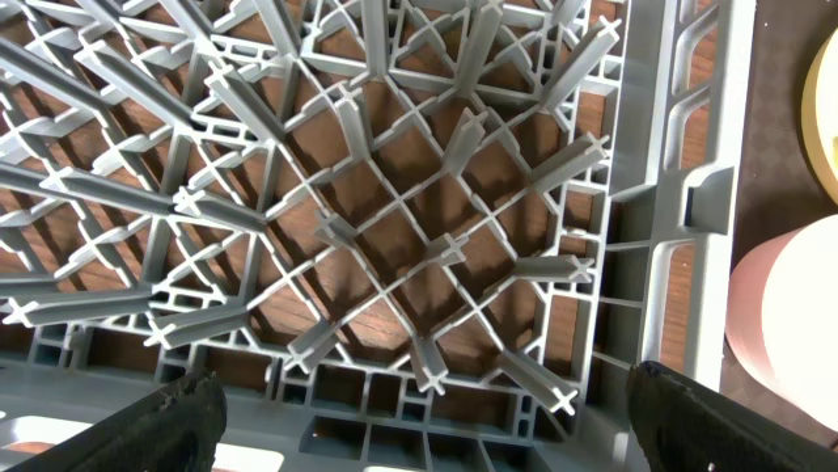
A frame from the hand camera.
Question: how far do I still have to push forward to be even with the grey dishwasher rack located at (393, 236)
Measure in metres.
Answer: 0.165 metres

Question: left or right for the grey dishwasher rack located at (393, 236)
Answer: left

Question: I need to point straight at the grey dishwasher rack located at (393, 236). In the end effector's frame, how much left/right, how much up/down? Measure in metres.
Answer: left by 0.017 metres; down by 0.043 metres

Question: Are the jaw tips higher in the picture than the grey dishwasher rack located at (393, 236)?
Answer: no

